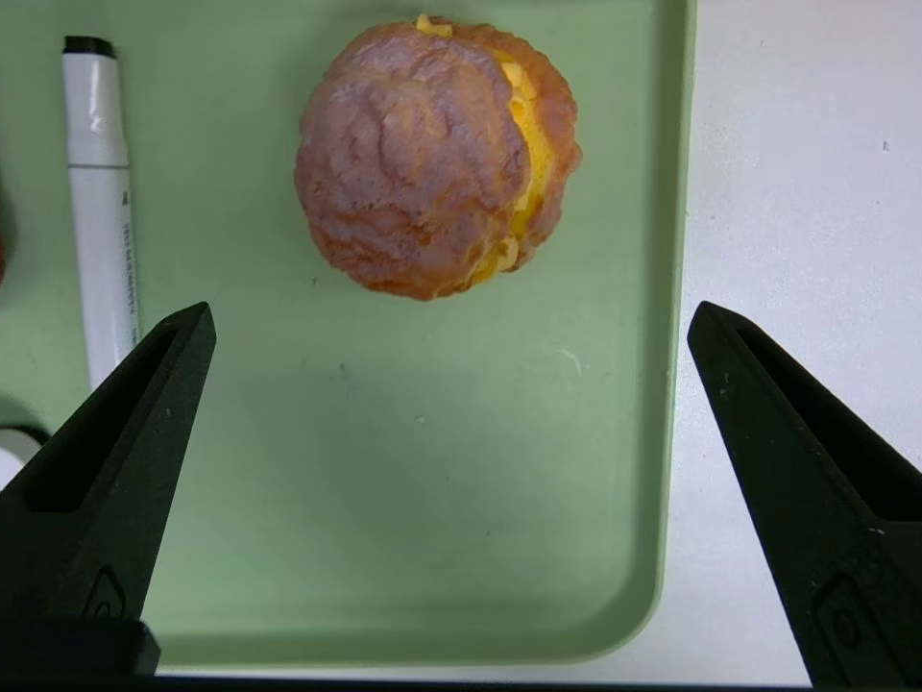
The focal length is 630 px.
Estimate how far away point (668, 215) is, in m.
0.195
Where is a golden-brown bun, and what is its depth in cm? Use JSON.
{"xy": [414, 161], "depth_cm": 13.8}
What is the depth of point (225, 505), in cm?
23.1
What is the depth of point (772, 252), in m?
0.198
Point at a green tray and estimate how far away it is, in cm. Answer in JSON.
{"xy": [418, 517], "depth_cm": 22.7}
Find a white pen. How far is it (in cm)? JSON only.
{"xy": [98, 166], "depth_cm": 18.9}
